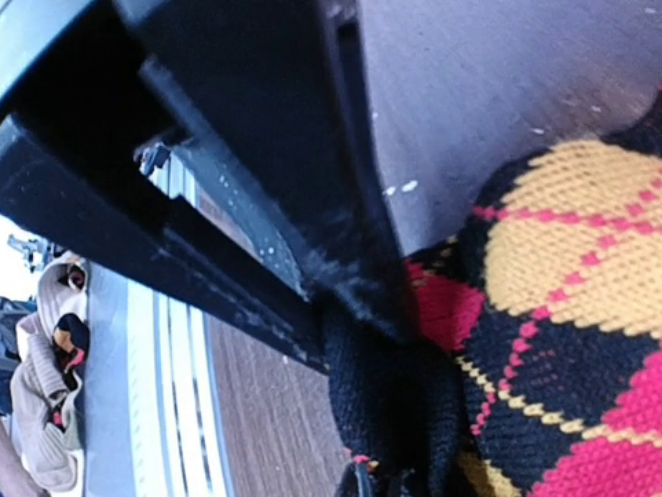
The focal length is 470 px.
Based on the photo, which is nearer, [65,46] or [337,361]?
[65,46]

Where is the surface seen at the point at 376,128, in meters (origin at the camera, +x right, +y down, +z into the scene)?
(0.013, -0.035, 0.134)

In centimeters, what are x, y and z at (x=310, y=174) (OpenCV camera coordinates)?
(-0.2, -0.9, 5.5)

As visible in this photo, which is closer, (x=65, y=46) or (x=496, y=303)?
(x=65, y=46)

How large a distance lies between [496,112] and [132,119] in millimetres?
77

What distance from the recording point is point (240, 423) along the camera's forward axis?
0.540 ft

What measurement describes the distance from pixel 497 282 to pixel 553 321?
0.013 meters

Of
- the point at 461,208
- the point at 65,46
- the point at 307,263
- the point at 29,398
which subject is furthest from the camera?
the point at 29,398

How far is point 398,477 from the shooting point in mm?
76

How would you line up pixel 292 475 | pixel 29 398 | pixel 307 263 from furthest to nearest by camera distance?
pixel 29 398
pixel 292 475
pixel 307 263

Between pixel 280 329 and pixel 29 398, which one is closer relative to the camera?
pixel 280 329

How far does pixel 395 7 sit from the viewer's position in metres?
0.141

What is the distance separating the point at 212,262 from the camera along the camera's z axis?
6.8 centimetres

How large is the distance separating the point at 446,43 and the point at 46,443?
564 mm

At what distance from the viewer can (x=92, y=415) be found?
0.416 meters

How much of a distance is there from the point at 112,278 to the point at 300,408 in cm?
36.3

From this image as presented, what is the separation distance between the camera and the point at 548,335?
0.065m

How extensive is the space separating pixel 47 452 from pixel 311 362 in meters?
0.524

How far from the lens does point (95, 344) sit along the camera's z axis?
0.453 meters

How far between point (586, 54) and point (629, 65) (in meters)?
0.011

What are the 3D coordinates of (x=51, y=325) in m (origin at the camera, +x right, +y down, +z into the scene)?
(-0.362, 0.100, 0.526)

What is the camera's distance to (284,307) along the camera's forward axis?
7.9 centimetres

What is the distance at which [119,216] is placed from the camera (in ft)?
0.186
